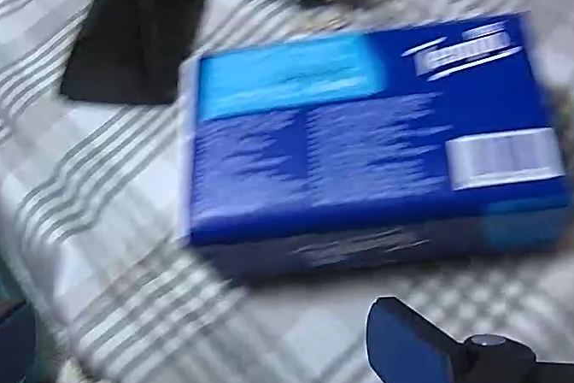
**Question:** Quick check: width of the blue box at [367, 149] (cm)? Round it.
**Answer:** About 10 cm.

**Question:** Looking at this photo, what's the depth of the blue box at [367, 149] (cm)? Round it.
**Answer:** About 24 cm.

